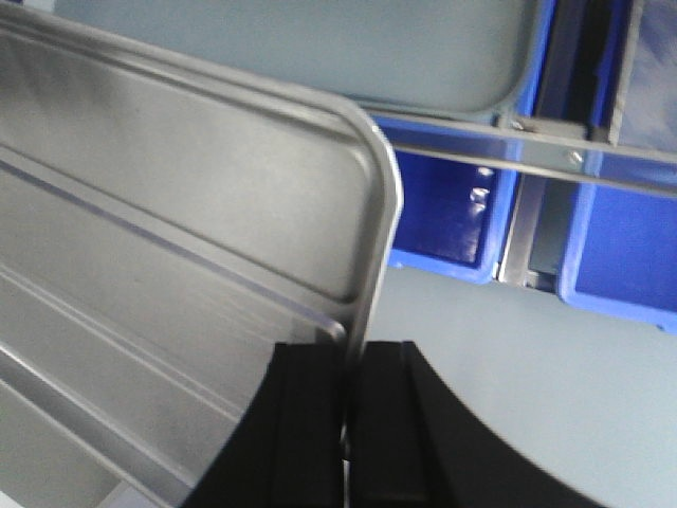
depth check: the surface at (x=654, y=225) beyond the surface at (x=342, y=195)? Yes or no?
Answer:
yes
The surface at (x=331, y=294) vs the surface at (x=252, y=430), which is nearer the lens?
Answer:
the surface at (x=252, y=430)
the depth at the surface at (x=110, y=453)?
Answer:
18.3 centimeters
Which is the more faraway one, the surface at (x=639, y=252) or the surface at (x=193, y=46)?
Answer:
the surface at (x=639, y=252)
